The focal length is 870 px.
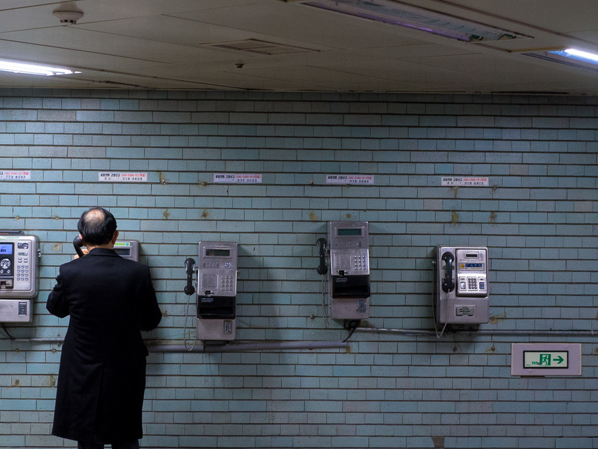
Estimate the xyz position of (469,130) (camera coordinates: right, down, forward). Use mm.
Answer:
(1382, -765, 7119)

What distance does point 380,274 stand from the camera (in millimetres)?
7002

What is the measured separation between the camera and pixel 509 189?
713 centimetres

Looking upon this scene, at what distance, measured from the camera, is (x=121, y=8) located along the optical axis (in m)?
4.41

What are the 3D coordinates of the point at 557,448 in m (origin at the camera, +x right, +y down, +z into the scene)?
(2.08, 1.81, 7.00)

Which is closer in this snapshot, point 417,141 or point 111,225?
point 111,225

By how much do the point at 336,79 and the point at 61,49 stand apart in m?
2.05

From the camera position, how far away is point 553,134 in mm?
7177

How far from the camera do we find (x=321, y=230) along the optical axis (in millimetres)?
6975

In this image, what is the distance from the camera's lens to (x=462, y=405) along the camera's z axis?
6.97 meters

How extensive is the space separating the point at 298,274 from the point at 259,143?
1.09 metres

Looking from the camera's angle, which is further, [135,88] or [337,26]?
[135,88]

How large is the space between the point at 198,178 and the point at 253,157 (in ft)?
1.56

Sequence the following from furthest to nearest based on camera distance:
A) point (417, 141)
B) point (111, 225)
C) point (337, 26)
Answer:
point (417, 141)
point (111, 225)
point (337, 26)

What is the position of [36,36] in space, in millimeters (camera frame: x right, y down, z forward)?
(-1542, -1103, 5084)

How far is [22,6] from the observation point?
441 centimetres

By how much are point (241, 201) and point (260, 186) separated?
20cm

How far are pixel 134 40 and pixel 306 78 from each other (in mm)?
1649

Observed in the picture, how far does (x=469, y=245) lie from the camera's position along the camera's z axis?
23.0ft

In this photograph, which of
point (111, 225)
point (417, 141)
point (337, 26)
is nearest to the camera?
point (337, 26)

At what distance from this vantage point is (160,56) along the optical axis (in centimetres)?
567

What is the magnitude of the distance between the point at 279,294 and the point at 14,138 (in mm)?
2438
